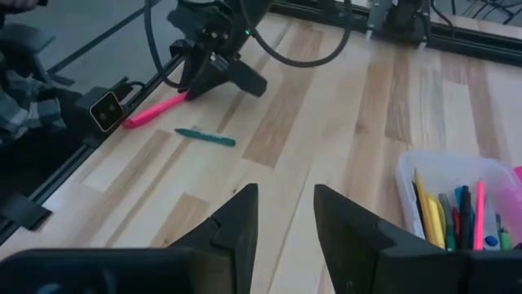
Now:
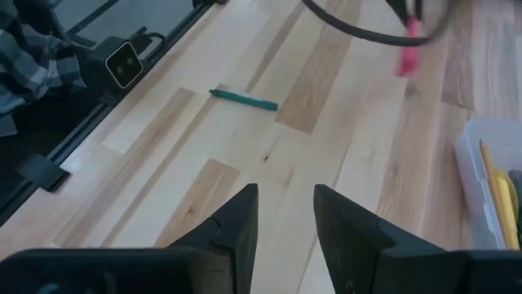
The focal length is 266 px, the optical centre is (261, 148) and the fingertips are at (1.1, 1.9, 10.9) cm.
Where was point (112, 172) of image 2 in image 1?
[92, 209]
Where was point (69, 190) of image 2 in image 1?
[51, 228]
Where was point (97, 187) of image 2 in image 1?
[78, 223]
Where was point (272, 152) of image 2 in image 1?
[239, 185]
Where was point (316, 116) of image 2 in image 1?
[278, 152]
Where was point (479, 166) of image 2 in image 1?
[410, 191]
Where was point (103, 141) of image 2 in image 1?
[85, 181]
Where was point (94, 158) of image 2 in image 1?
[75, 197]
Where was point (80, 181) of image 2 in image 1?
[61, 219]
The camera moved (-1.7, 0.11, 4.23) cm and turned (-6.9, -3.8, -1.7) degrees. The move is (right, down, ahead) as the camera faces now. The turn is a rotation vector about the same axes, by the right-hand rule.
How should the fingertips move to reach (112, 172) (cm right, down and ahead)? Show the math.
In image 1: (92, 209)
Lens distortion: small
With the camera's turn undone = (92, 209) rotated by (6.9, 3.8, 1.7) degrees = (117, 170)
Parallax in x = 117 - 112 = 5 px, too small to triangulate
Depth: about 27.9 cm
Right of the camera: about -15.8 cm
Down from the camera: about 2.5 cm
Offset = (right, down, depth) - fingertips = (-15.8, 2.5, 27.9) - (1.1, 1.9, 10.9) = (-16.9, 0.6, 17.0) cm
Between the fingers? no
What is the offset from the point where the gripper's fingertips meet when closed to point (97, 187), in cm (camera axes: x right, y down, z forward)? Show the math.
In image 1: (78, 223)
Lens distortion: small
With the camera's turn undone = (78, 223) rotated by (6.9, 3.8, 1.7) degrees = (105, 182)
Parallax in x = 105 - 97 = 8 px, too small to triangulate
Depth: about 27.0 cm
Right of the camera: about -16.8 cm
Down from the camera: about 3.9 cm
Offset = (right, down, depth) - fingertips = (-16.8, 3.9, 27.0) - (1.1, 1.9, 10.9) = (-17.9, 2.0, 16.1) cm
Between the fingers? no
